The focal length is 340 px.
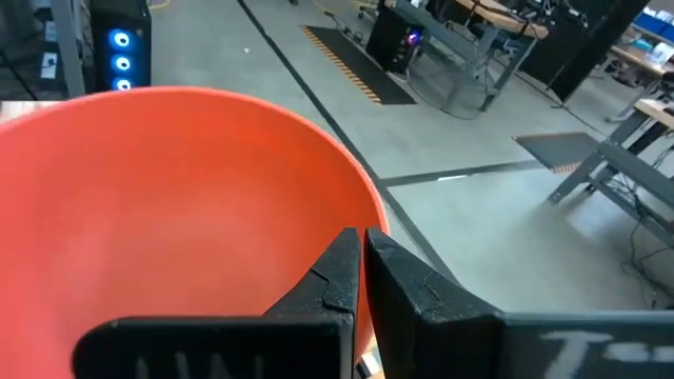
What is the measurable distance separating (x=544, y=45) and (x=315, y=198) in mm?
5207

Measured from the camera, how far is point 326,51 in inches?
125.58

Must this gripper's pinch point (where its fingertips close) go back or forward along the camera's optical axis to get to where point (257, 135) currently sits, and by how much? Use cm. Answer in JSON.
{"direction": "forward", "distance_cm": 6.1}

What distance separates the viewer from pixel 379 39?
3.33 m

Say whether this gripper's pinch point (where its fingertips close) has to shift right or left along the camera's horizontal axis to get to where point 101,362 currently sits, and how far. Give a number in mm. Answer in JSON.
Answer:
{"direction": "left", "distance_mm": 34}

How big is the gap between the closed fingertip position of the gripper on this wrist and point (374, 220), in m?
0.03

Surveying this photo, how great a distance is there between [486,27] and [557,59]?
2136mm

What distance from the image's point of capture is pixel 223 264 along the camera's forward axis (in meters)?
0.17

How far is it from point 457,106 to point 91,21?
108.32 inches

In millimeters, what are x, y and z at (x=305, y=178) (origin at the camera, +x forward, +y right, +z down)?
(169, -14, -5)

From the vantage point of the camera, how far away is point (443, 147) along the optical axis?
251.5 cm

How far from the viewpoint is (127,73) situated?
5.349 feet

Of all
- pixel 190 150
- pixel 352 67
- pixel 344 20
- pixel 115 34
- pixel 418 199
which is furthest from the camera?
pixel 344 20

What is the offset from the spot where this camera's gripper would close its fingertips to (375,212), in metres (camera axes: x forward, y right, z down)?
(0.024, 0.005, -0.010)

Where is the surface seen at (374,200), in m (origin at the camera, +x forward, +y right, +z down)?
(0.135, 0.015, 0.004)

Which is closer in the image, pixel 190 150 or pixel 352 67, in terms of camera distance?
pixel 190 150

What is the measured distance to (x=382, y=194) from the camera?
1.92m

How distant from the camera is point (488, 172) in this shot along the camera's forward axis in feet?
8.09

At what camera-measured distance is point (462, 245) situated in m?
1.82

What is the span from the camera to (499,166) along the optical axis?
2.57 meters

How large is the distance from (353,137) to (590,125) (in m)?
3.32

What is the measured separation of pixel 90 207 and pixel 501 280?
1.89 m

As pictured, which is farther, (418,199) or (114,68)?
(418,199)

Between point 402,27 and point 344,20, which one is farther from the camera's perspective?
point 344,20

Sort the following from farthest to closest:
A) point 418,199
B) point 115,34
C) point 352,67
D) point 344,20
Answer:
1. point 344,20
2. point 352,67
3. point 418,199
4. point 115,34

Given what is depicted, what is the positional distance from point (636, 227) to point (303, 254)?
3251mm

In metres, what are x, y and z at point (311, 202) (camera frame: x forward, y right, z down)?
(0.169, -0.012, 0.007)
